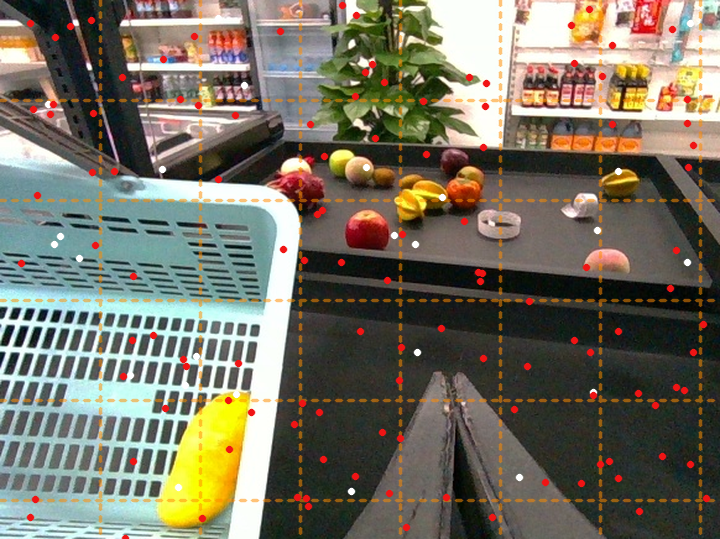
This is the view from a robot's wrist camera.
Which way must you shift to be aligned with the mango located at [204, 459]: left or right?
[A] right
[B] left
[B] left
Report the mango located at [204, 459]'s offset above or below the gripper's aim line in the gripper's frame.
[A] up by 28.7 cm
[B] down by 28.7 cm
[B] down by 28.7 cm
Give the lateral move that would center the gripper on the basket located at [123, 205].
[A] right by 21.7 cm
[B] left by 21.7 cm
[B] left by 21.7 cm
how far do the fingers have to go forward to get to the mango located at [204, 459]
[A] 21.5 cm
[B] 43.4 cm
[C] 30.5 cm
[A] 21.5 cm
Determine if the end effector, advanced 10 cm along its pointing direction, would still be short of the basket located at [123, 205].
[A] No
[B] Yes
[B] Yes
